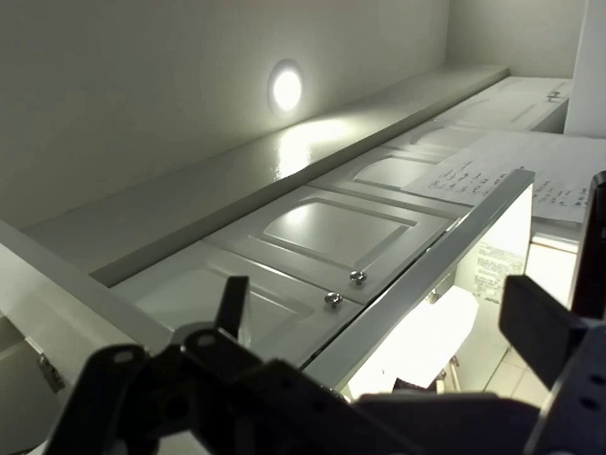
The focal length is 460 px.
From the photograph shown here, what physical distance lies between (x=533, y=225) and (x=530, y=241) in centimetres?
4.1

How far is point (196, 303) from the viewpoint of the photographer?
846 mm

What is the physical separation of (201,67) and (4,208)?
0.626 m

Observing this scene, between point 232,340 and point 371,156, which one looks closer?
point 232,340

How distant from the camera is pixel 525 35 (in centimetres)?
198.8

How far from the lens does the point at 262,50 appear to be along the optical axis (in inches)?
56.41

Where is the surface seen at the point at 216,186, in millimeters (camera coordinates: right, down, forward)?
(-230, -108, 1227)

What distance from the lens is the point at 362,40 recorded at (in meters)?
1.759

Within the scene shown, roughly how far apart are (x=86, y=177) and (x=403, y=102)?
3.699 ft

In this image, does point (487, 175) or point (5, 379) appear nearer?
point (5, 379)

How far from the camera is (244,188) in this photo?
1.200m

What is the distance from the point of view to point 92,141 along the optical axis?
115.1cm

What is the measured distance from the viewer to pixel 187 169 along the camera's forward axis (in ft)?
4.470

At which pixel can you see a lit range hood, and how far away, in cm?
(415, 342), 75.0 cm

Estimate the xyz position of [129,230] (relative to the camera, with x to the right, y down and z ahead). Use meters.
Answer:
(-0.397, 0.007, 1.051)

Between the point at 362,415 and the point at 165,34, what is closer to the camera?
the point at 362,415

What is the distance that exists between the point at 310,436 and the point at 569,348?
8.5cm

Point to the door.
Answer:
(41,272)

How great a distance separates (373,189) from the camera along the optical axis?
1.209 m
